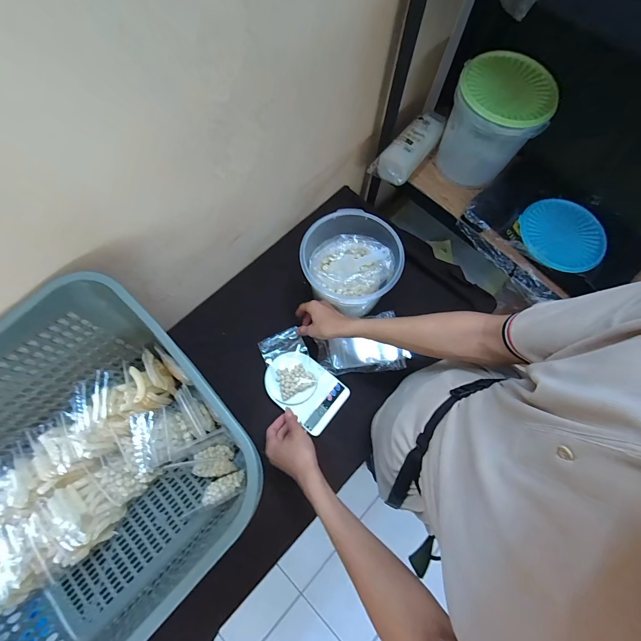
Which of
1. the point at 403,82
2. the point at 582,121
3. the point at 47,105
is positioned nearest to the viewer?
the point at 47,105

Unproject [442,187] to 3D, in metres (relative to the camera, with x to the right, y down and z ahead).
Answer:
(0.332, -0.361, 0.826)

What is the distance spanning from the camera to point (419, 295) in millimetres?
840

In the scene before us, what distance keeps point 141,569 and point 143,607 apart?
0.08m

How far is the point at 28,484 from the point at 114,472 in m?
0.13

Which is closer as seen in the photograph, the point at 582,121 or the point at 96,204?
the point at 96,204

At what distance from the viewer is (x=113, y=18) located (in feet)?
1.02

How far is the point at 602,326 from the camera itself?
0.28 metres

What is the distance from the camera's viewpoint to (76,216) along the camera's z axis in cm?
45.7

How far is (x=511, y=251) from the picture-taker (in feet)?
2.45

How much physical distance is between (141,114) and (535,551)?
0.58 meters

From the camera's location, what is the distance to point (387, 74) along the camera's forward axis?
79.7 cm

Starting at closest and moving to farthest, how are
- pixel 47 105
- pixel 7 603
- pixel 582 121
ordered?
1. pixel 47 105
2. pixel 7 603
3. pixel 582 121

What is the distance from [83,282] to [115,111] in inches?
8.91

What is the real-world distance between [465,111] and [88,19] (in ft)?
2.26

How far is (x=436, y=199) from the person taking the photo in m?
0.82

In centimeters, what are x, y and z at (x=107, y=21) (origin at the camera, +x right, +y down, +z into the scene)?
(-21.8, -30.7, 31.1)

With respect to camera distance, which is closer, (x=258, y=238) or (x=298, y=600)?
(x=258, y=238)

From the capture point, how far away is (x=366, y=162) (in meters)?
0.94

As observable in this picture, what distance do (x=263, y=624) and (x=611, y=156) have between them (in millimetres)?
1895

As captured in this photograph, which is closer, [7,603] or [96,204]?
[96,204]

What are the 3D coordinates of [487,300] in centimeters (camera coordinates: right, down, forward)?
(43.3, -5.3, 79.0)

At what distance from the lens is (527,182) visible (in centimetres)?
82.0
